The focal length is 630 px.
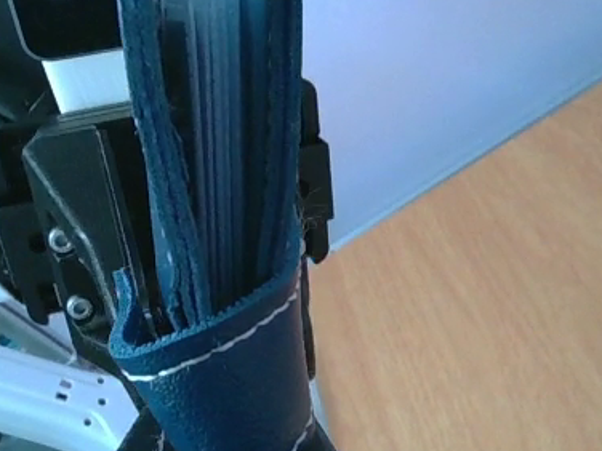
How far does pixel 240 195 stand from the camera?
0.069 m

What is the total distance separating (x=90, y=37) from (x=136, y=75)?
10.9cm

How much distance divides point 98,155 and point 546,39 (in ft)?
2.084

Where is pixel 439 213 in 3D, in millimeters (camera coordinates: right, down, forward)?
(137, -12, 655)

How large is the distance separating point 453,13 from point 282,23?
63.2 centimetres

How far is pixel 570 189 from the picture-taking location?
581 millimetres

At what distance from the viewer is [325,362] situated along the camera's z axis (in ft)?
2.022

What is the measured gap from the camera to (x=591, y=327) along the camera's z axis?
1.608 feet

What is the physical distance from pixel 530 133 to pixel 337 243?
0.833ft

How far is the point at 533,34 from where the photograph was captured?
0.675 meters

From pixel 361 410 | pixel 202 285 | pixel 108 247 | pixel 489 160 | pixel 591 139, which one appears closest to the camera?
pixel 202 285

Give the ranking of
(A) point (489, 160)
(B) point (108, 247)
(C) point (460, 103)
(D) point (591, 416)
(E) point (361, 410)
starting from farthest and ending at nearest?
(C) point (460, 103) → (A) point (489, 160) → (E) point (361, 410) → (D) point (591, 416) → (B) point (108, 247)

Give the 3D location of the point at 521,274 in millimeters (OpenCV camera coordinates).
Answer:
(182, 41, 554)

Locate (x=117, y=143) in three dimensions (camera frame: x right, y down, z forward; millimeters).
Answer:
(-48, -22, 162)

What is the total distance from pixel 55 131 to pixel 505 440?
418 millimetres

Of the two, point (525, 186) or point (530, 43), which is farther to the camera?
point (530, 43)

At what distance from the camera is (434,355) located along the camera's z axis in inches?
21.71

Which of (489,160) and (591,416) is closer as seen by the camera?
(591,416)

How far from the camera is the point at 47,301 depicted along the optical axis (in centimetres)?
19.0

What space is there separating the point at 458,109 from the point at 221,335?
0.685 m

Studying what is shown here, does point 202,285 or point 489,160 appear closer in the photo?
point 202,285

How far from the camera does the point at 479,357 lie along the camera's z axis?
52.6cm

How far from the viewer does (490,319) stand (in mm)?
543
